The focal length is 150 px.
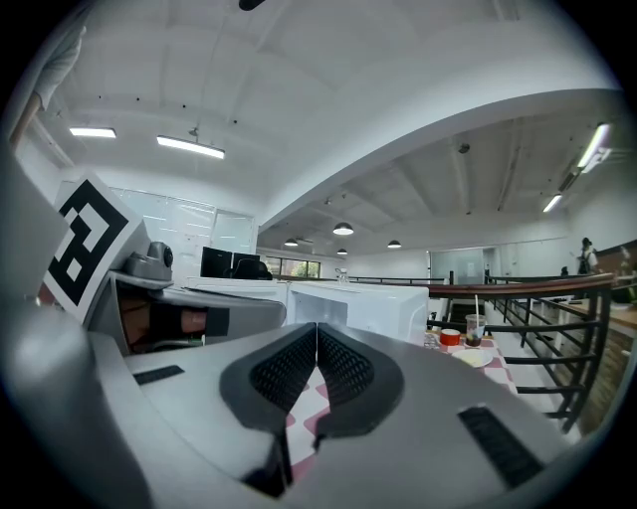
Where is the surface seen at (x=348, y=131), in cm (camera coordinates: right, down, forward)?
(33.4, -136.5, 141.3)

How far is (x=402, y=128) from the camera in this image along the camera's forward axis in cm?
92.2

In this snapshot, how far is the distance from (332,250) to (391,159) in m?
4.337

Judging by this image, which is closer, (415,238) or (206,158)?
(206,158)

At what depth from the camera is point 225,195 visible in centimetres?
305.6

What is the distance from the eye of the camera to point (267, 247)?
4.961 meters

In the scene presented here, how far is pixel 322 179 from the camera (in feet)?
5.522

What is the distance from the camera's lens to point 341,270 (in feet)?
2.813

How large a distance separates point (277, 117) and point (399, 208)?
3.745 m

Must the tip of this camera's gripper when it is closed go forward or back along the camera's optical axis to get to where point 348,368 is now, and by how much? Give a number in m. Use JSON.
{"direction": "back", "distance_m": 0.037}

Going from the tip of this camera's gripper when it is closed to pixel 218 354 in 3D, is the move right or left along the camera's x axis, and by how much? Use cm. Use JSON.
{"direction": "left", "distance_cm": 4.1}

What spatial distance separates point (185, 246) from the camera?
263.3 cm

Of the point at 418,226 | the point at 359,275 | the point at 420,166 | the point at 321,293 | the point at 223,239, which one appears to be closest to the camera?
the point at 321,293

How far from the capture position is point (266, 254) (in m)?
4.955

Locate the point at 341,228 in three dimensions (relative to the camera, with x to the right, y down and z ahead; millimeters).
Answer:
(504, -543, 3292)

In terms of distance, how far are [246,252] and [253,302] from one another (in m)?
3.713

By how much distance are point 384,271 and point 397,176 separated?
3.240m

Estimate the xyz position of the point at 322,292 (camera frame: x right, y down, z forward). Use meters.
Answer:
(0.011, 0.116, 0.425)

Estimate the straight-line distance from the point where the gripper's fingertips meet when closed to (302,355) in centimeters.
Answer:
2.6

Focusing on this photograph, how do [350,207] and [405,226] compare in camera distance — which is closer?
[350,207]

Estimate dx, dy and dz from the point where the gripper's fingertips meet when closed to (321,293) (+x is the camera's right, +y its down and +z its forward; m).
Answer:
(0.015, 0.067, 0.322)

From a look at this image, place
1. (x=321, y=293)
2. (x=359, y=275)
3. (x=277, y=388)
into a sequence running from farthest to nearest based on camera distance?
(x=359, y=275), (x=321, y=293), (x=277, y=388)

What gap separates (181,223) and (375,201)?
15.670ft

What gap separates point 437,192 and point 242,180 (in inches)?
186.54

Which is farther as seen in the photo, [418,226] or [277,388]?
[418,226]

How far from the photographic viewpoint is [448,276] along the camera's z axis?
398.9 centimetres

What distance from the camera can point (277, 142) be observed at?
2.544 metres
